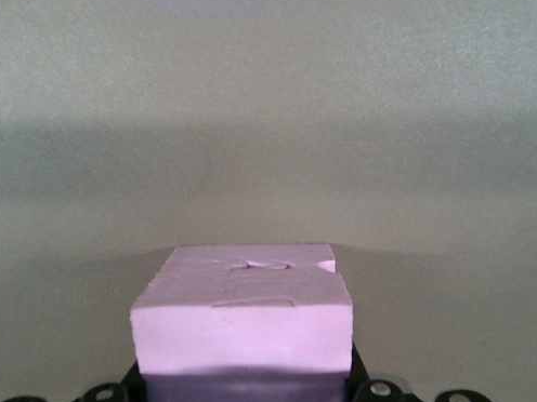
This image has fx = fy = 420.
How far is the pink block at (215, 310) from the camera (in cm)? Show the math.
Real size ≈ 5.9 cm
Edges: (131, 310), (351, 310)
Size in the image = 351 − 131 = 220 px
Depth = focal length × real size / size in the image = 420 × 5.9 / 220 = 11.3 cm
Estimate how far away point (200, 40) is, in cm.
15.8
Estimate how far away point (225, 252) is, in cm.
16.1
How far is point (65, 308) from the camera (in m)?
0.180
